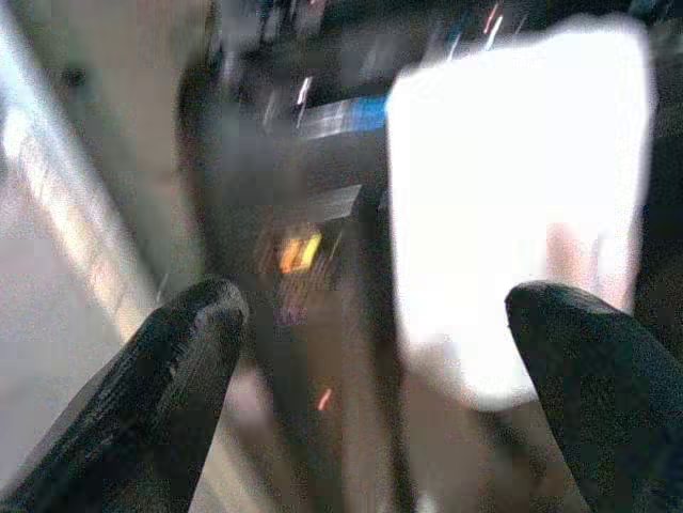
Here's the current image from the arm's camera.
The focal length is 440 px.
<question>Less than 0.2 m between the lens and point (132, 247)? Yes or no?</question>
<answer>No.</answer>
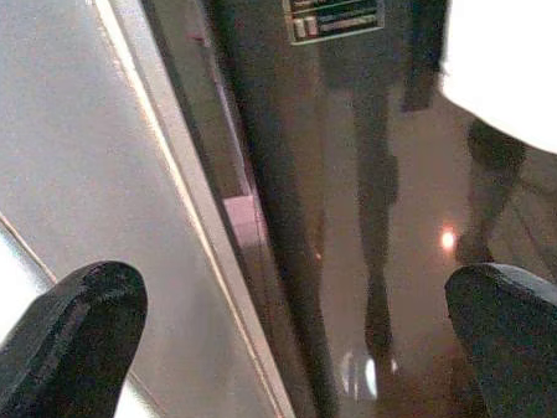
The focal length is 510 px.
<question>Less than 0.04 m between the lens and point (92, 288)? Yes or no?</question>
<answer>No.</answer>
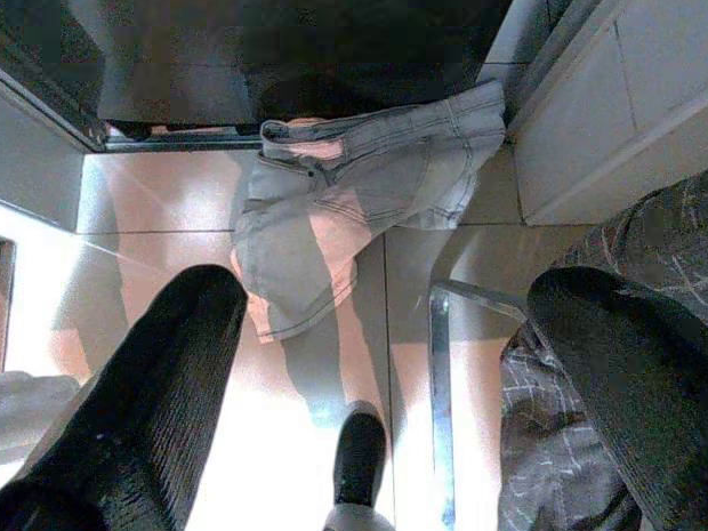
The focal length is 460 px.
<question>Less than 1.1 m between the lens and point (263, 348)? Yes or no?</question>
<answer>Yes.</answer>
